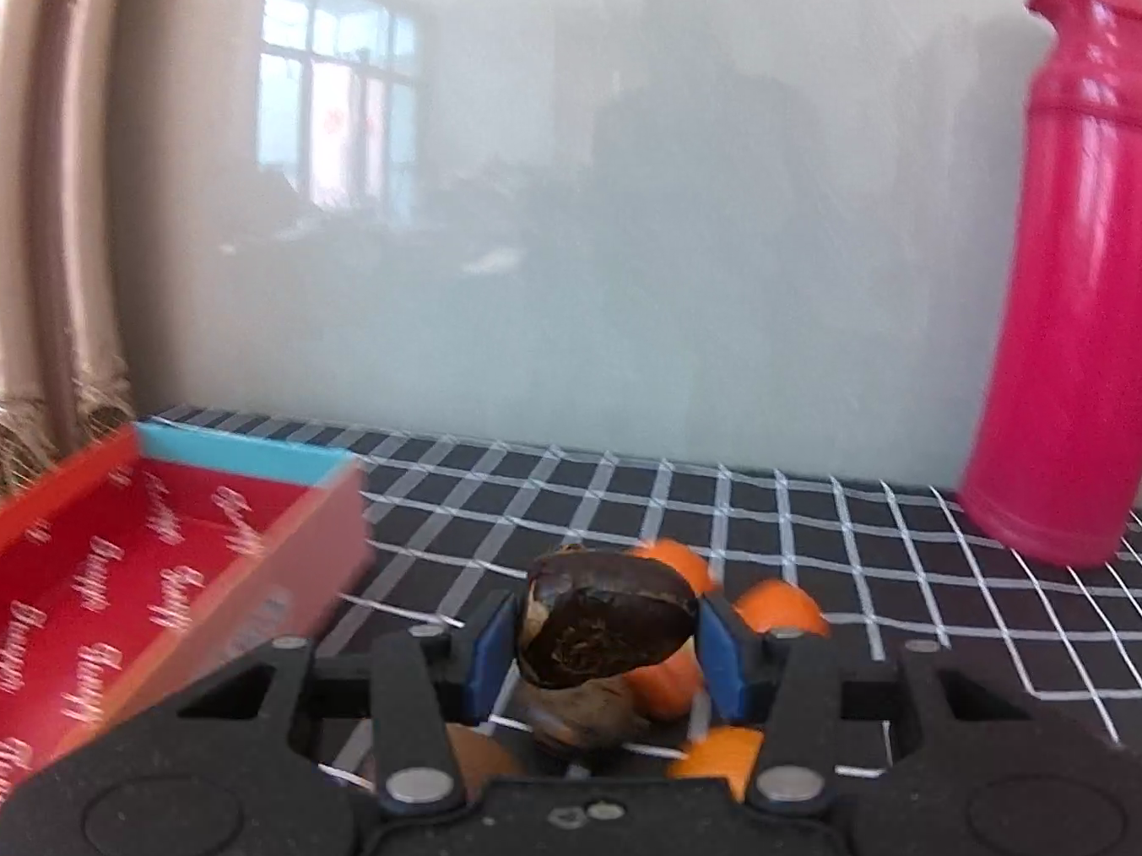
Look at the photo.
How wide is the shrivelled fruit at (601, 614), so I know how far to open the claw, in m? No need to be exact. 0.03 m
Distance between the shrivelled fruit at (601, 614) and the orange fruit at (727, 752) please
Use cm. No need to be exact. 9 cm
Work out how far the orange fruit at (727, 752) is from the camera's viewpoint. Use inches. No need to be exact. 7 in
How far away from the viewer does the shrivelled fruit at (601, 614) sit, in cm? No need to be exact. 12 cm
